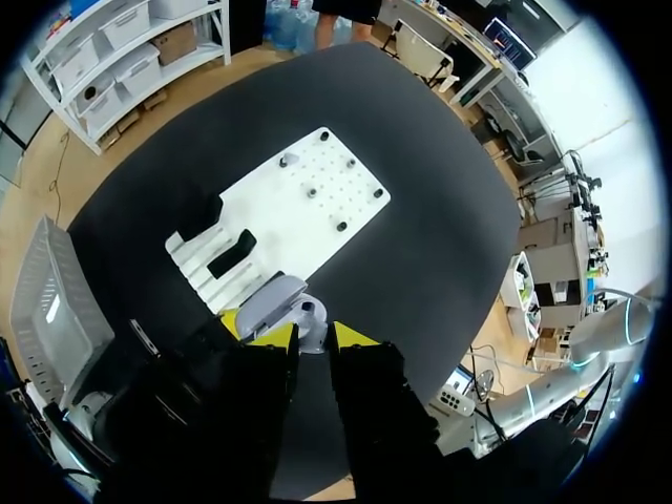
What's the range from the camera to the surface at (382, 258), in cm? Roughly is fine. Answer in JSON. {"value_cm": 31}
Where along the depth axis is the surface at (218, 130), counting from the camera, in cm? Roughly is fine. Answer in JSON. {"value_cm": 29}
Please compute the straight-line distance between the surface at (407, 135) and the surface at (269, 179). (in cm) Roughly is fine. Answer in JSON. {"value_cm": 28}
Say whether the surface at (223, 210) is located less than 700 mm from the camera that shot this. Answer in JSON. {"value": true}
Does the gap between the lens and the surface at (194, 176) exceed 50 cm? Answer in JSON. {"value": false}
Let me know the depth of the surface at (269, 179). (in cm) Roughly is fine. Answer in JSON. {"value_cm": 29}
